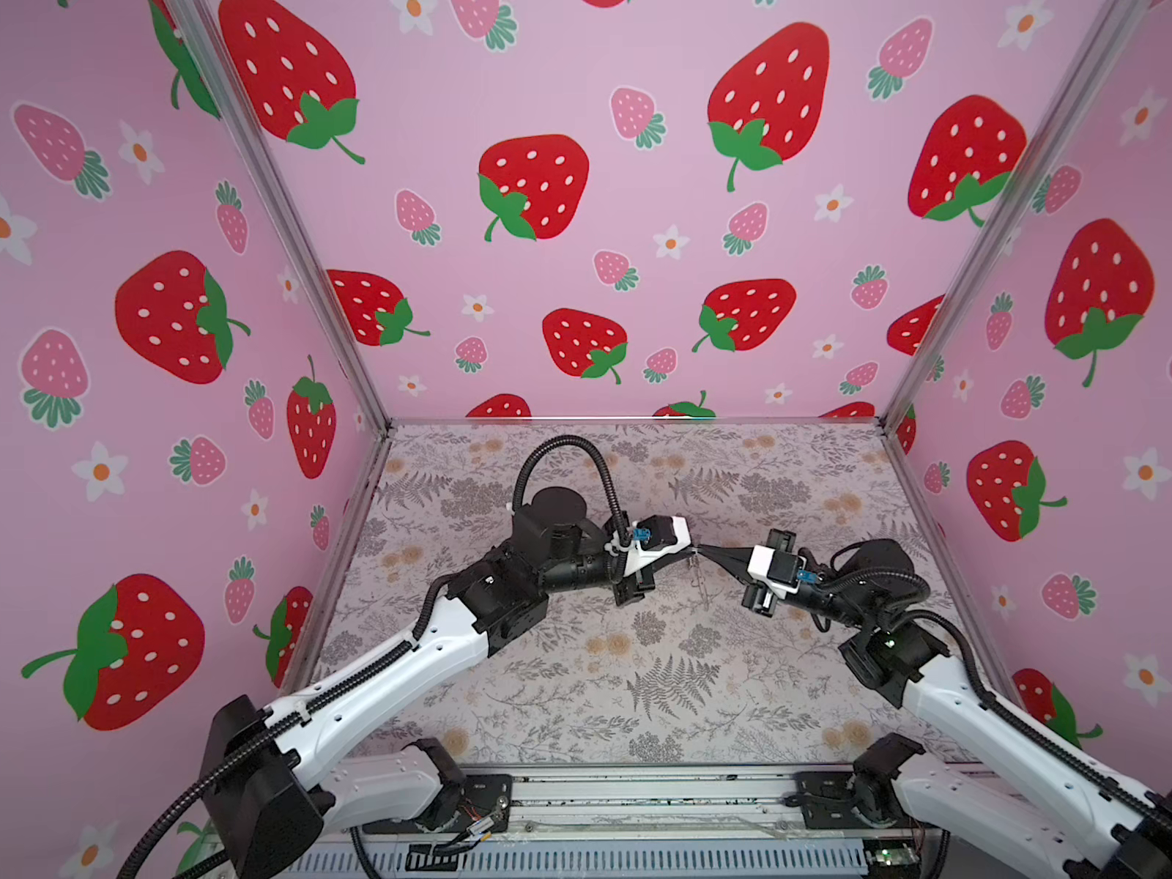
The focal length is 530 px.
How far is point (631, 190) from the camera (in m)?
0.893
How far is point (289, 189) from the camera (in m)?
0.876
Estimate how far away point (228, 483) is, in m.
0.773
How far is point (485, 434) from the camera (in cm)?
121.4
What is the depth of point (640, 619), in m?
0.937
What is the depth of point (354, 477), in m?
1.186
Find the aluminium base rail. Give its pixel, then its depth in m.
(703, 822), 0.746 m
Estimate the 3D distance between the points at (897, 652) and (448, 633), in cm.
46.2
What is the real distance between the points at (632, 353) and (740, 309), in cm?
23.6
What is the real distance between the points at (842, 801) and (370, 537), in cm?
91.0
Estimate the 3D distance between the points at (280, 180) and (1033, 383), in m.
1.242
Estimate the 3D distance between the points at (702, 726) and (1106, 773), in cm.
49.4
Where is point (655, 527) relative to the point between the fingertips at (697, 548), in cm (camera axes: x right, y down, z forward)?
-6.2, -3.8, -11.5
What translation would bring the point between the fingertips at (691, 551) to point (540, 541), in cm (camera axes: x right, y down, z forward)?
-16.8, -3.0, -14.3
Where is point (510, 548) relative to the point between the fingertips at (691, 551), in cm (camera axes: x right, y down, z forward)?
-20.4, -1.8, -10.2
